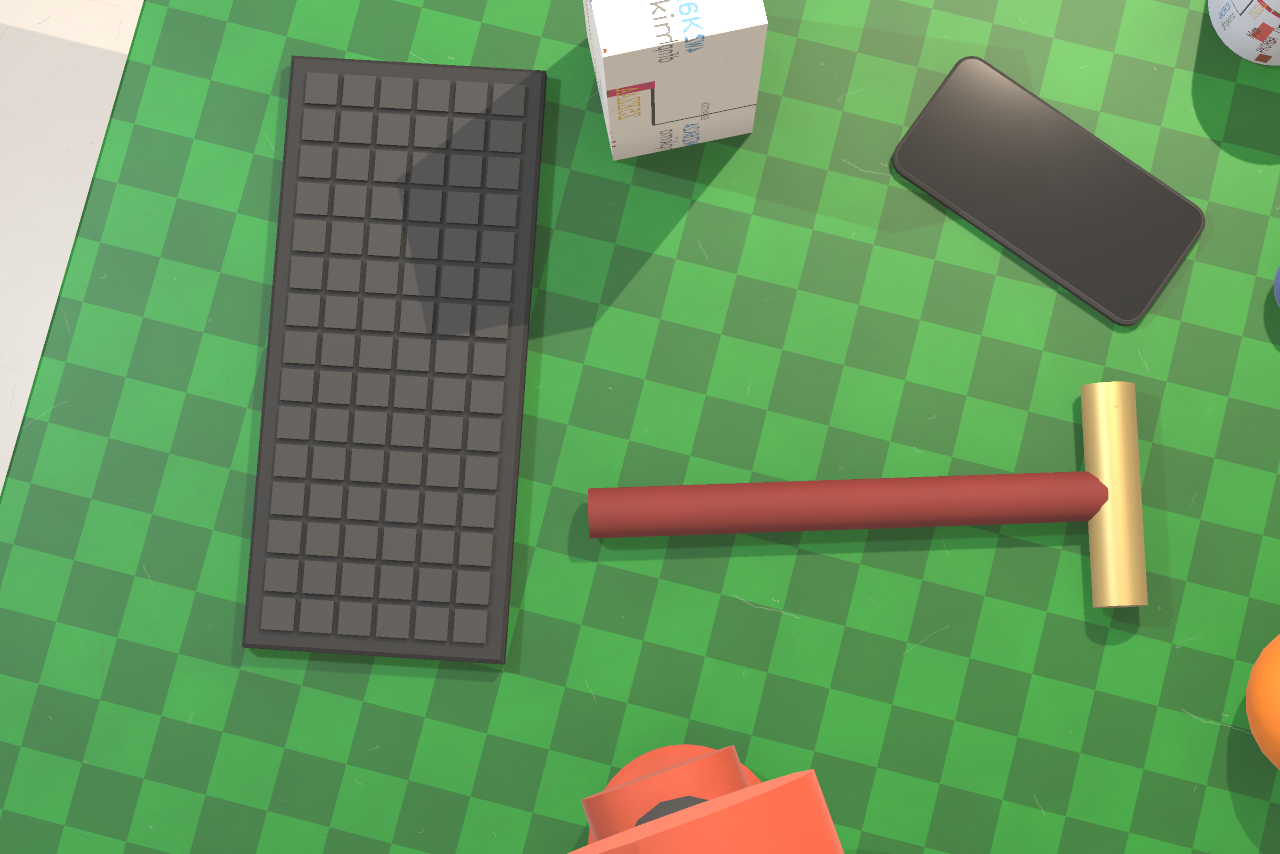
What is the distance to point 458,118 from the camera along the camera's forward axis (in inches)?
46.10

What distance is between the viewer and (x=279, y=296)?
3.820 ft

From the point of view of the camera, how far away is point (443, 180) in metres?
1.17

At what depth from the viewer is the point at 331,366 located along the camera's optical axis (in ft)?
3.81

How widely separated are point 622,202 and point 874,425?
171 mm

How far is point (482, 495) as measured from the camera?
1148 mm

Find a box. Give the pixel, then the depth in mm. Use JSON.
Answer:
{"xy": [675, 70], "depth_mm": 1040}

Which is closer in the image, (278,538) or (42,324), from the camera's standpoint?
(278,538)

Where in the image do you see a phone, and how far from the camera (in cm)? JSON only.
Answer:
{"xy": [1048, 191], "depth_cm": 117.2}

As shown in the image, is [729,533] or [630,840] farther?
[729,533]

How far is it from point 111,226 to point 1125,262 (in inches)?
20.28

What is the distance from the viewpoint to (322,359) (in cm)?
115.7

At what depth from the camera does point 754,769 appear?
1.15m

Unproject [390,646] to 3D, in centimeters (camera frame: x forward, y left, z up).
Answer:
(114.2, 12.3, -10.8)

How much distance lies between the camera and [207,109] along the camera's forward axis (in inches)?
46.88

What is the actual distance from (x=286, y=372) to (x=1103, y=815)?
460 millimetres

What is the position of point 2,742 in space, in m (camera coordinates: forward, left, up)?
(1.153, 0.317, -0.157)

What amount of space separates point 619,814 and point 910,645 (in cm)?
22.8
